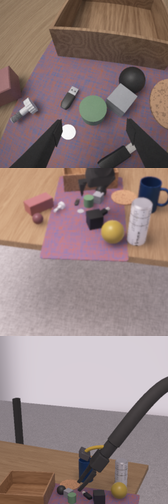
What depth does the camera see the plug @ (116,157) at?
5.9 in or so.
Work out how far the surface at (63,108) is from the camera's viewpoint.
The depth is 7.6 in.
The ball @ (132,79) is it farther from camera than the surface at (70,67)?
no
